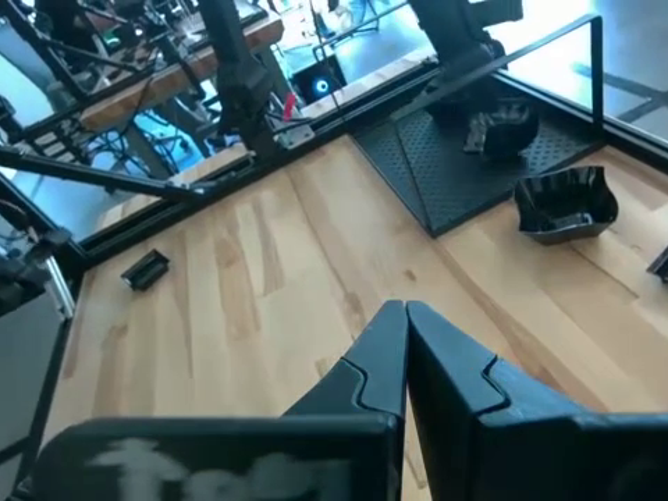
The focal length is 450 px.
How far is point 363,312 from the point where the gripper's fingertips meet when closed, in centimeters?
36.4

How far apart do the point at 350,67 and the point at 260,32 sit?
138.3 cm

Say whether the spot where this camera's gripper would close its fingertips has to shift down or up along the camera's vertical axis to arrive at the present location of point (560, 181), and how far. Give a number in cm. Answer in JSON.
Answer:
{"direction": "up", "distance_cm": 8.9}

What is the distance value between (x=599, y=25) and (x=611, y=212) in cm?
18.0

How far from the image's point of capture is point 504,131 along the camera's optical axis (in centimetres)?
53.8

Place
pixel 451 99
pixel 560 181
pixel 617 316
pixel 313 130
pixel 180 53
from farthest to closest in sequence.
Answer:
pixel 180 53 → pixel 313 130 → pixel 451 99 → pixel 560 181 → pixel 617 316

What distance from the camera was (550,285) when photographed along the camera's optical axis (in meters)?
0.40

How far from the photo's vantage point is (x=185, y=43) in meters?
1.67

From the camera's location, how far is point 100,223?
2.839 feet

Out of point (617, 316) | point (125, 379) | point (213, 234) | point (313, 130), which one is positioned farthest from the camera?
point (313, 130)

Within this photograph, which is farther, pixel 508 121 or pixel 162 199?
pixel 162 199

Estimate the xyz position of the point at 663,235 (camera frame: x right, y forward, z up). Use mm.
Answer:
(299, 386, 13)

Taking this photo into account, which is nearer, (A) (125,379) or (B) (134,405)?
(B) (134,405)

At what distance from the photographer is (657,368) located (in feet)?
1.03

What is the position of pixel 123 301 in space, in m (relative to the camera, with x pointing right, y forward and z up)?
(-0.299, 0.671, -0.072)

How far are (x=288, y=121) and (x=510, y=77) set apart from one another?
37.2 cm

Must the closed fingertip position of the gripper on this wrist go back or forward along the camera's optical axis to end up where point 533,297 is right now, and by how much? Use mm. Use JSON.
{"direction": "forward", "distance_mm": 291}

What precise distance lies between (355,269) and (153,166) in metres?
1.48

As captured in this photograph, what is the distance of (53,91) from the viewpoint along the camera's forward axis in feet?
5.67

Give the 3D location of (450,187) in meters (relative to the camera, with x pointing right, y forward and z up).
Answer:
(0.145, 0.552, 0.079)

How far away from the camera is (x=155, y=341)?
575 mm

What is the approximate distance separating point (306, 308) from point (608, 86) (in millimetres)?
2159

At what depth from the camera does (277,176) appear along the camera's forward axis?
759mm

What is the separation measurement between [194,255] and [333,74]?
184.7cm

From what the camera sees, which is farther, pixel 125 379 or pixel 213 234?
pixel 213 234

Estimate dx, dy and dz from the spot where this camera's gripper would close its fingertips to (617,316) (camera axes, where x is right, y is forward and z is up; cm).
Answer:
(21.3, 24.5, -3.7)

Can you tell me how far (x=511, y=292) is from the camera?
411 mm
